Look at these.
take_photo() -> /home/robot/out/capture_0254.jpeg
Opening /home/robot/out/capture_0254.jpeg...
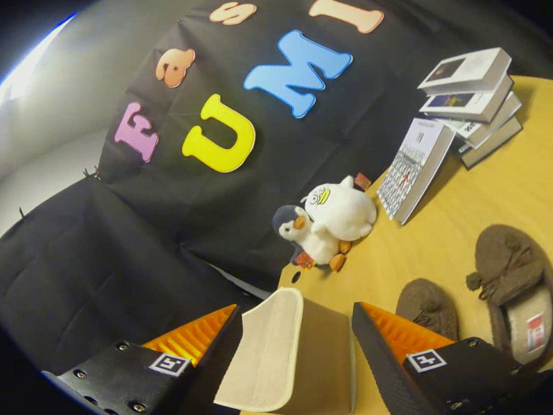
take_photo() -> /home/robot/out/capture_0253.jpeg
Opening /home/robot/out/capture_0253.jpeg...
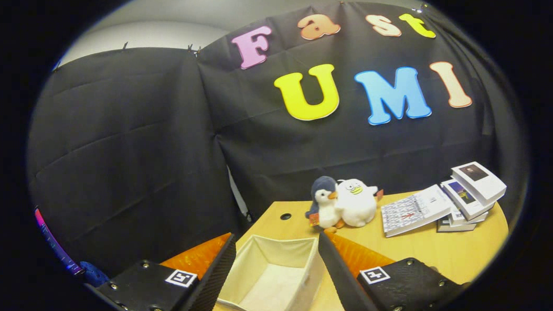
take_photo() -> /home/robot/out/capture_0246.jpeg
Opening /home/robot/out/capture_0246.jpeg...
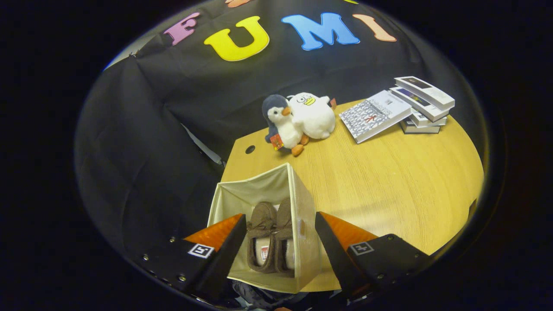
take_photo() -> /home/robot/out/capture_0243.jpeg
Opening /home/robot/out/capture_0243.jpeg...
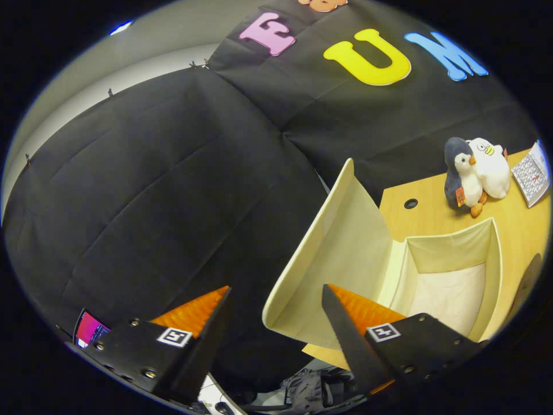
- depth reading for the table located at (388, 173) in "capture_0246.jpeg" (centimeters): 30.9
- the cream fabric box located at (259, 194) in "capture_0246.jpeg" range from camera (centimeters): 33.9
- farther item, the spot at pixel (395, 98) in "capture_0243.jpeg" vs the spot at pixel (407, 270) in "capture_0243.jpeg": spot at pixel (395, 98) in "capture_0243.jpeg"
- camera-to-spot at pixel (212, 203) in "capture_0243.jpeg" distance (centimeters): 62.8
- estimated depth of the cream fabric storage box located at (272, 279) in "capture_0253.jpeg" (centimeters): 38.6
